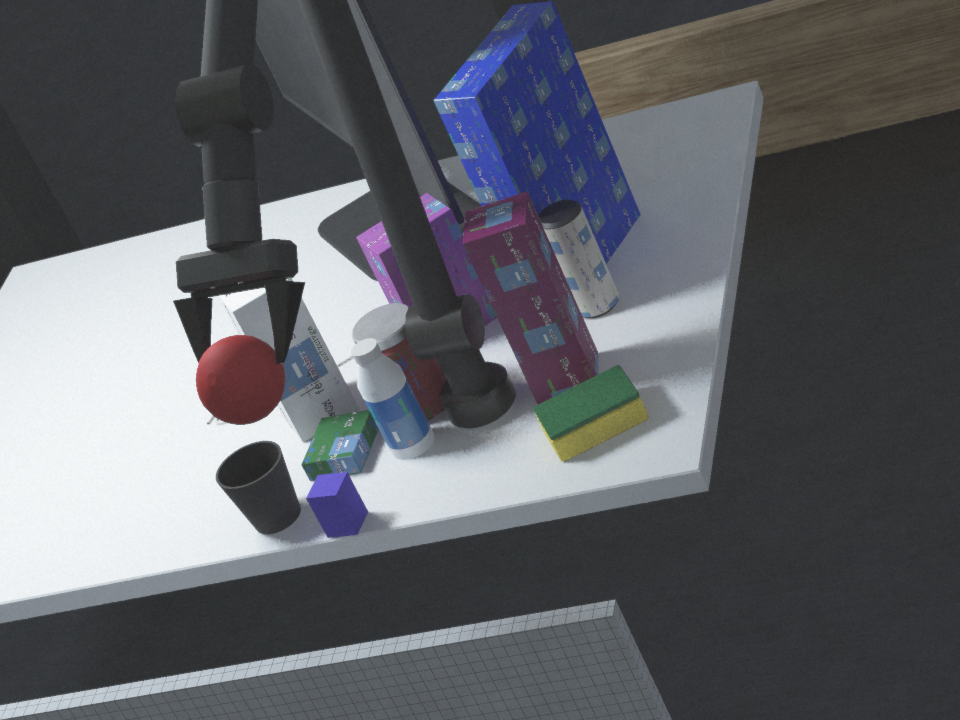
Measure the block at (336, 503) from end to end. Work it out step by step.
Physical span ≈ 7.1 cm
Edge pixels: (321, 475), (353, 534)
Apparent span = √((353 - 321)² + (534 - 475)²) = 67 px
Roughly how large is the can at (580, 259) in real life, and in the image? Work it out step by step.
Physical span ≈ 14.1 cm
Edge pixels: (556, 202), (604, 314)
Apparent span = √((604 - 556)² + (314 - 202)²) = 122 px
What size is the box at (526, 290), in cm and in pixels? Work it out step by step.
Physical span ≈ 22.2 cm
Edge pixels: (489, 204), (569, 387)
Apparent span = √((569 - 489)² + (387 - 204)²) = 200 px
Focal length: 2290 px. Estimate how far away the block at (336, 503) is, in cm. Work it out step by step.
Distance from the camera = focal length · physical span / apparent span = 2290 · 7.1 / 67 = 242.7 cm
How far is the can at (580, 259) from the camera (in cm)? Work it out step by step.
Distance from the camera = focal length · physical span / apparent span = 2290 · 14.1 / 122 = 264.7 cm
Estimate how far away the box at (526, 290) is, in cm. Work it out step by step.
Distance from the camera = focal length · physical span / apparent span = 2290 · 22.2 / 200 = 254.2 cm
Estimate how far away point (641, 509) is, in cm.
329.9
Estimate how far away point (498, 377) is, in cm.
251.5
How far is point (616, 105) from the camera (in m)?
3.94
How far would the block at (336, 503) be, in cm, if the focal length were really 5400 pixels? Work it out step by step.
Distance from the camera = focal length · physical span / apparent span = 5400 · 7.1 / 67 = 572.2 cm
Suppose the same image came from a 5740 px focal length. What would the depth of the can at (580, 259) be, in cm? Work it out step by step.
Distance from the camera = focal length · physical span / apparent span = 5740 · 14.1 / 122 = 663.4 cm
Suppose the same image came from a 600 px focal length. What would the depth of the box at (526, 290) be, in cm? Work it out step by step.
Distance from the camera = focal length · physical span / apparent span = 600 · 22.2 / 200 = 66.6 cm
